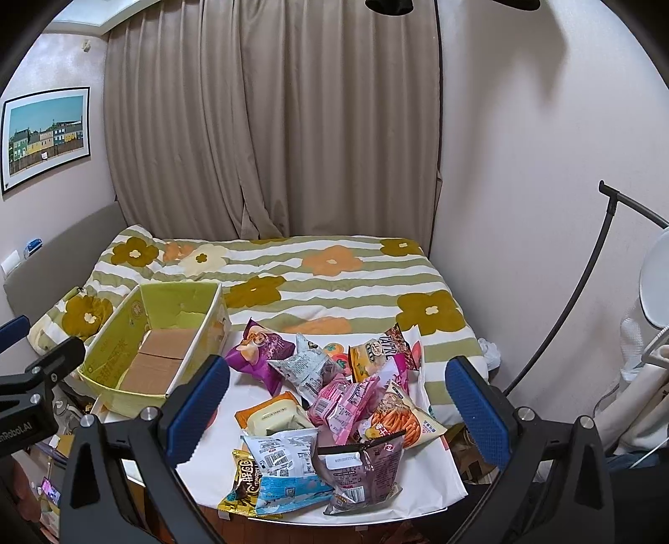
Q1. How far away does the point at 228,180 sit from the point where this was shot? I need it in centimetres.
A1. 121.8cm from the camera.

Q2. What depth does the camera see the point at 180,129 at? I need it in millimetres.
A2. I'd estimate 1037mm.

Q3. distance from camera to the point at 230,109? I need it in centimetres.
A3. Approximately 101.6cm.

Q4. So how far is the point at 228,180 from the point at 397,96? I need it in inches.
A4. About 39.6in, straight-line.

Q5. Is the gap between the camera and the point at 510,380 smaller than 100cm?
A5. yep

